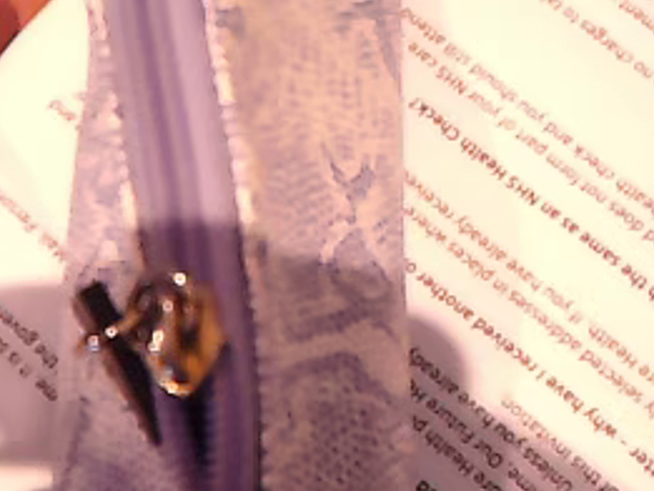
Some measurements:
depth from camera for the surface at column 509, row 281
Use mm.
212 mm
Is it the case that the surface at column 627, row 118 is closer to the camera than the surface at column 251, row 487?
no
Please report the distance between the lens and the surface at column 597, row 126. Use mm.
221 mm
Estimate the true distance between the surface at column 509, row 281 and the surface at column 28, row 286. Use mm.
90 mm
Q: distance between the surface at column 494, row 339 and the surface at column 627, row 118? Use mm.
49 mm
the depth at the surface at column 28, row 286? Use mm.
210 mm
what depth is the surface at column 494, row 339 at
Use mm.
209 mm
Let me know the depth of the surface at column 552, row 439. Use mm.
205 mm
